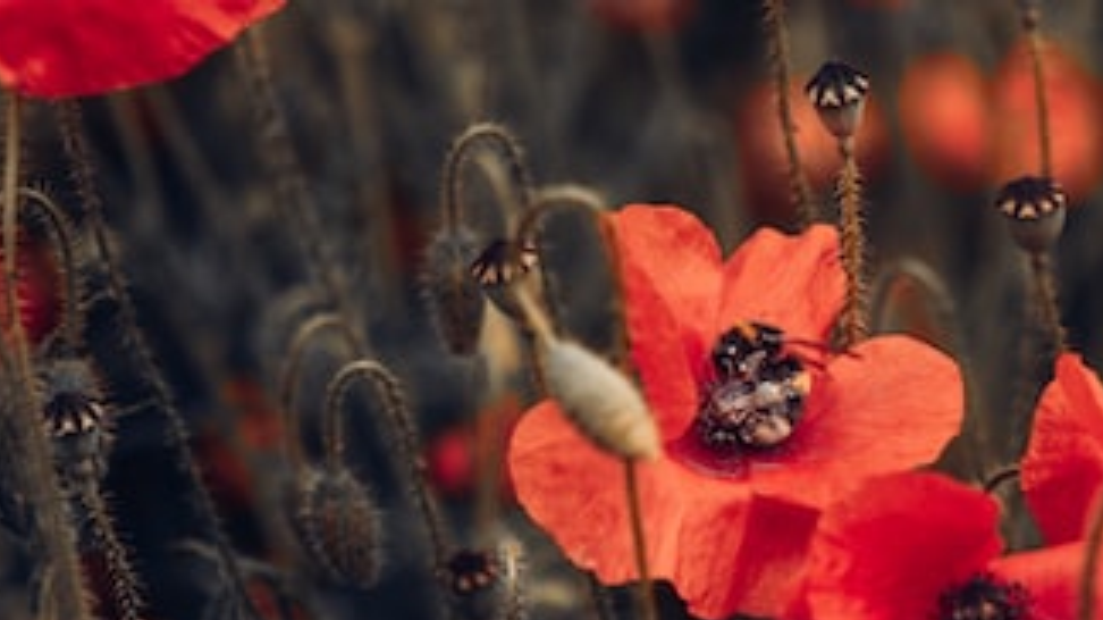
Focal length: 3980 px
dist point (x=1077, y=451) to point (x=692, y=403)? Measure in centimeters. About 5.7 cm
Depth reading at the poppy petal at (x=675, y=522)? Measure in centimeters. About 55.5 cm
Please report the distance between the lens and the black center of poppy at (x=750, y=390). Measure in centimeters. About 58.1 cm
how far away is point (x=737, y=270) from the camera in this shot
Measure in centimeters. About 60.0 cm
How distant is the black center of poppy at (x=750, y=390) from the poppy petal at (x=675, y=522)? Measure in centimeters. About 3.4 cm
